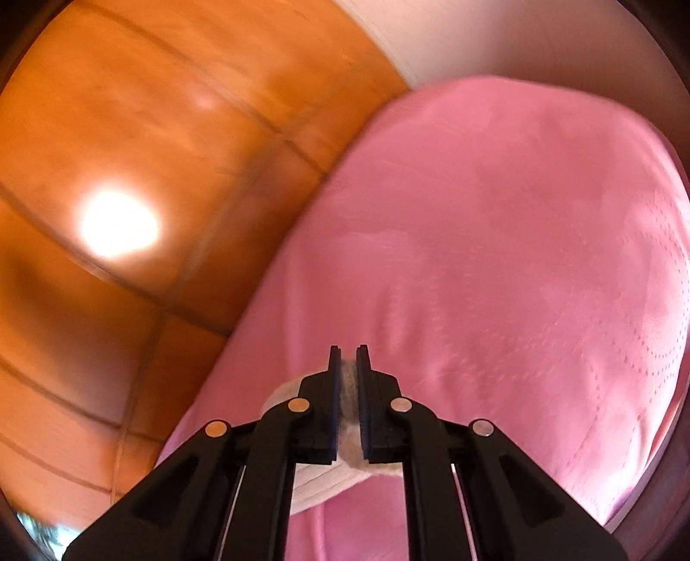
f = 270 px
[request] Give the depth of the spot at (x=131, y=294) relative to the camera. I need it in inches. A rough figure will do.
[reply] 13 in
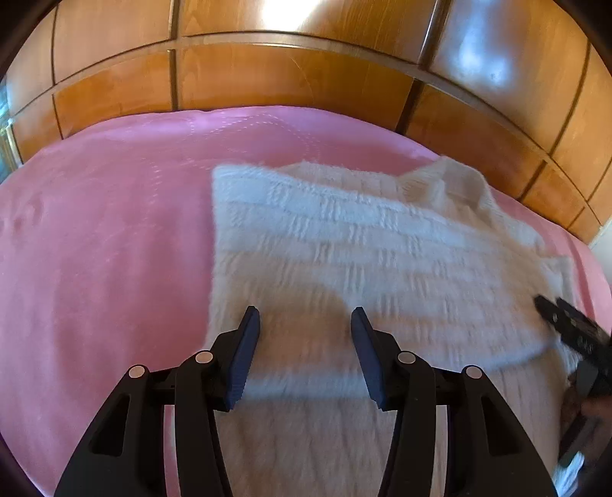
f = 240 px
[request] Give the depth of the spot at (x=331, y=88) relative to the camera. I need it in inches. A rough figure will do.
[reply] 12 in
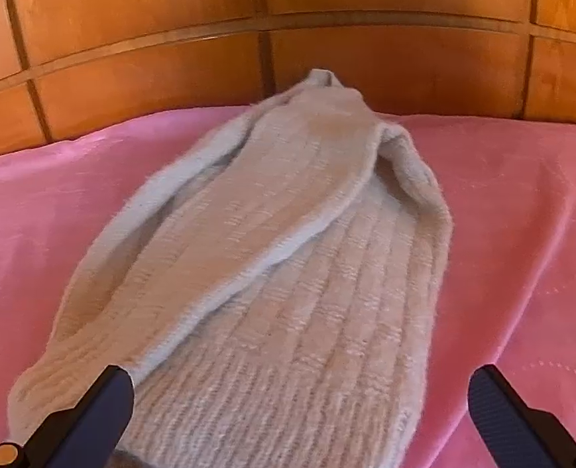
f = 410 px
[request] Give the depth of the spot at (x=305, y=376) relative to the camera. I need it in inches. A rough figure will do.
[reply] 7 in
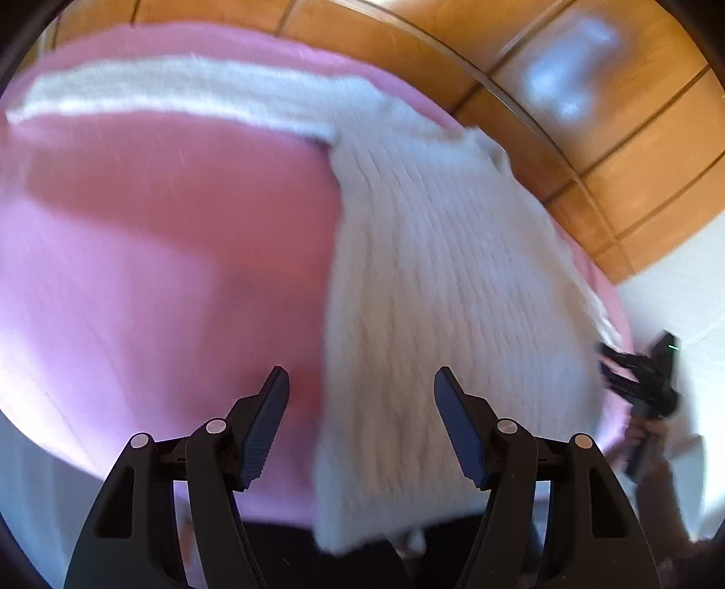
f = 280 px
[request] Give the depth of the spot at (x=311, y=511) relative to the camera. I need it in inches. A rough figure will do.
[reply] 4 in
